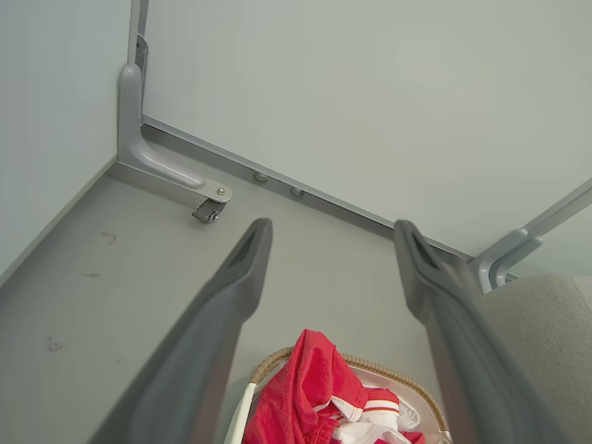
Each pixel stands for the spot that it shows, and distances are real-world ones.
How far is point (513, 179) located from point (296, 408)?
647mm

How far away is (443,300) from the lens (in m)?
0.071

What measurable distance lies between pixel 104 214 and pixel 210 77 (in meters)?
0.313

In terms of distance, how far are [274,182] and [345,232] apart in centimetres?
22.9

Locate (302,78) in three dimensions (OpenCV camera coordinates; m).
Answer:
(0.013, -0.260, 0.535)

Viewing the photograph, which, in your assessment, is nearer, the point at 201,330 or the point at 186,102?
the point at 201,330

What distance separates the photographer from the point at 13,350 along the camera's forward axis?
0.403 meters

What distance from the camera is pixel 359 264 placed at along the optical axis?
0.737m

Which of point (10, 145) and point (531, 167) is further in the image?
point (531, 167)

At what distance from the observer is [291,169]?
2.253 feet

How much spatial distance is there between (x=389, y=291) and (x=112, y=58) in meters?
0.690

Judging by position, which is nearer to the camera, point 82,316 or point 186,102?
point 82,316

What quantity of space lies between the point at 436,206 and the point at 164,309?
24.41 inches

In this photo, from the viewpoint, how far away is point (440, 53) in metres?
0.470

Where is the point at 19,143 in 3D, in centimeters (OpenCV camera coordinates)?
(-27.7, -7.8, 31.2)

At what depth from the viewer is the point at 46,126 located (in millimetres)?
340

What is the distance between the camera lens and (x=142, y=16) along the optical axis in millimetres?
495

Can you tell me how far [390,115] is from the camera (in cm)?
56.2

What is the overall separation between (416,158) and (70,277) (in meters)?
0.657

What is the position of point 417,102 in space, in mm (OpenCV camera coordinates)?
(228, -225, 537)

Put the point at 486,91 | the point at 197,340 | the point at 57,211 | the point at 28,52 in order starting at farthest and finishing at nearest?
the point at 486,91, the point at 57,211, the point at 28,52, the point at 197,340

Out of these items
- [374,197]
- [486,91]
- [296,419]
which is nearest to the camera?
[296,419]

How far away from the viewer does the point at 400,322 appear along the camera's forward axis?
26.79 inches
